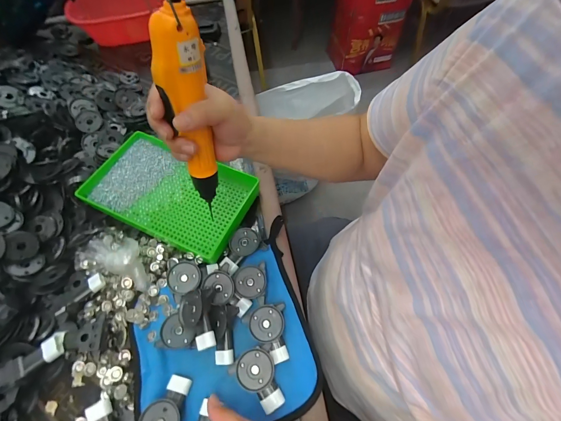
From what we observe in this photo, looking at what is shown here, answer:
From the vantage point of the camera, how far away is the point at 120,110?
558 mm

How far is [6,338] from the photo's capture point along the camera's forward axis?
1.098 ft

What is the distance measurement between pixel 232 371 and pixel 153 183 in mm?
310

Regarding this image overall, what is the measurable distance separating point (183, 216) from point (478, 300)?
0.380 m

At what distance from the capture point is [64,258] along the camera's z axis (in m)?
0.420

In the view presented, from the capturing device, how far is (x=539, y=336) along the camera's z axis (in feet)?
0.583

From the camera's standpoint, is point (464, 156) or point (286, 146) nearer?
point (464, 156)

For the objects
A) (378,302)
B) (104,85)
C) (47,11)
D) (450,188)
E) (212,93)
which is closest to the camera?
(450,188)

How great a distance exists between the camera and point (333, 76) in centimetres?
78.4

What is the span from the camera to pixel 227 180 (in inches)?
18.63

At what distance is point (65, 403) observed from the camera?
0.336 m

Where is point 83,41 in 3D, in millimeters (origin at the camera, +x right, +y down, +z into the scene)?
(-514, -441, 740)

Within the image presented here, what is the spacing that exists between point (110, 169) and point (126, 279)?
0.188 m

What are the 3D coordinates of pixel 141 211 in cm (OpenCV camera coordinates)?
(-21.8, 0.1, 44.6)

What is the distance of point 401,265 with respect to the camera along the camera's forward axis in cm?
28.0

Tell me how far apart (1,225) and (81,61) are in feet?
1.558

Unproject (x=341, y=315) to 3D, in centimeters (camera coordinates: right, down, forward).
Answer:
(7.6, 13.2, 35.6)

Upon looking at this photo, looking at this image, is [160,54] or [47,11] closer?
[160,54]

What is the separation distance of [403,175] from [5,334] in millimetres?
492

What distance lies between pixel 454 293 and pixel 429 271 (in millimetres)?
27

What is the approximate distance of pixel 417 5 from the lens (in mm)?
1743

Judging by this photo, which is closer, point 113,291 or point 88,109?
point 113,291

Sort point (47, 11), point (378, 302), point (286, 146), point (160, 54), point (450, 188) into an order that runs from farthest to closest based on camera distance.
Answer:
point (47, 11) → point (286, 146) → point (378, 302) → point (450, 188) → point (160, 54)
